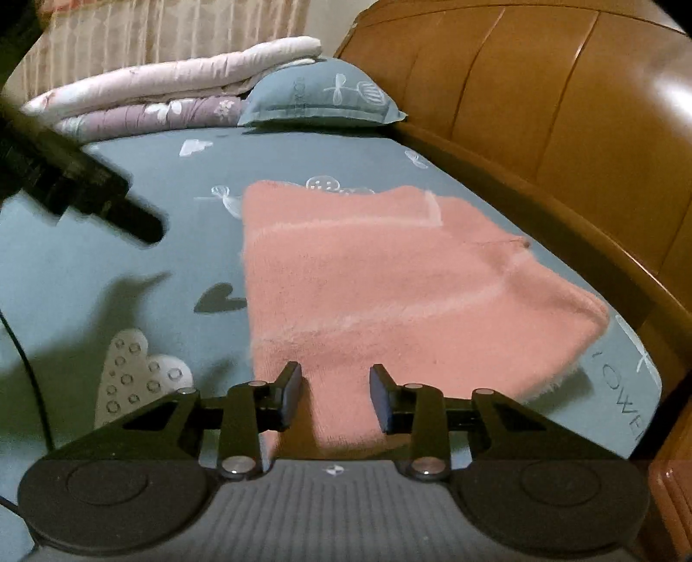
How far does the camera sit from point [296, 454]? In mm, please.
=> 119
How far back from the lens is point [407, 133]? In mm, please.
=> 728
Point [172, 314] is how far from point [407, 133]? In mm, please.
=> 735
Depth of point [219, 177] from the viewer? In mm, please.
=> 437
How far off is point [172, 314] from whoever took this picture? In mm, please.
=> 215
